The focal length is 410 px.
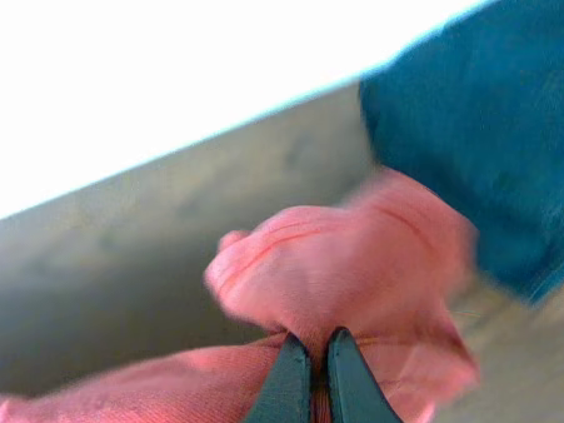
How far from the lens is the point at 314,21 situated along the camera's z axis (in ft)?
1.423

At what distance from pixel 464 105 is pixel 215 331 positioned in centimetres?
31.6

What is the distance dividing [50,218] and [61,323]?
14.7cm

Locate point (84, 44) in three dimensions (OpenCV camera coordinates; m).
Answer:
(-0.188, -0.160, 0.403)

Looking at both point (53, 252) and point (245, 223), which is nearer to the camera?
point (245, 223)

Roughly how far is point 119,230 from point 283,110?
0.248m

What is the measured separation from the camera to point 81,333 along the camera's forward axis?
453 mm

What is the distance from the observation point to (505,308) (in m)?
0.345

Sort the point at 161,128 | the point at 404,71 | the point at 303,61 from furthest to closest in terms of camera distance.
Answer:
1. the point at 161,128
2. the point at 303,61
3. the point at 404,71

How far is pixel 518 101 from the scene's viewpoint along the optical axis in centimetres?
33.1

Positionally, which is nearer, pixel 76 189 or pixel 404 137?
pixel 404 137

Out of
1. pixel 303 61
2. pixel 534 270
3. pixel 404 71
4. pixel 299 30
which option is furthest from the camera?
pixel 303 61

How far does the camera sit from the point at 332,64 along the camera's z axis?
1.599 ft

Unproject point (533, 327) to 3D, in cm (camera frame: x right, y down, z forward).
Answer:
(21.8, 10.1, 33.2)

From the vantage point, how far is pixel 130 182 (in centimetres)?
53.3

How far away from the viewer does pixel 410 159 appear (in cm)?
34.4

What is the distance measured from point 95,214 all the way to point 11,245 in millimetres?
116

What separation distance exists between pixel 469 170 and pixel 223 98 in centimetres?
30.4

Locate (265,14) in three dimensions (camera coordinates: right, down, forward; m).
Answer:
(-0.016, -0.201, 0.416)

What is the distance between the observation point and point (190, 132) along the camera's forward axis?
0.528 metres

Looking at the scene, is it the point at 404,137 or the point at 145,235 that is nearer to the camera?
the point at 404,137

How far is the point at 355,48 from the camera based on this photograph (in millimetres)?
475

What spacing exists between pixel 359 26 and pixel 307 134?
13.5 cm
